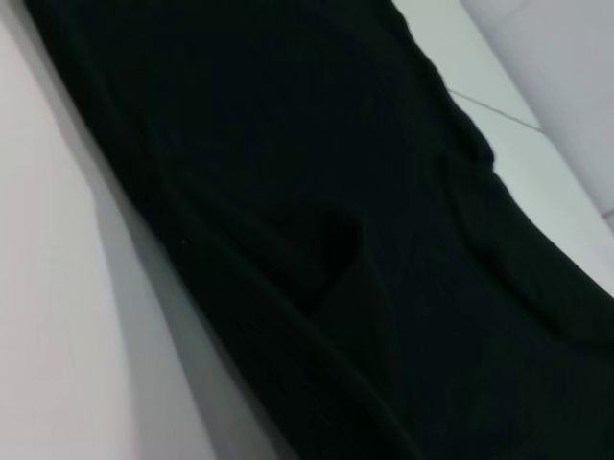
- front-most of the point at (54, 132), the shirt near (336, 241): point at (54, 132)
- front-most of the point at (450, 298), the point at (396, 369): point at (396, 369)
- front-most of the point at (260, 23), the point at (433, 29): point at (260, 23)
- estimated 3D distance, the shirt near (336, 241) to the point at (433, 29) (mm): 579
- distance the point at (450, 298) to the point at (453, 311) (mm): 11
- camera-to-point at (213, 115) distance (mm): 333
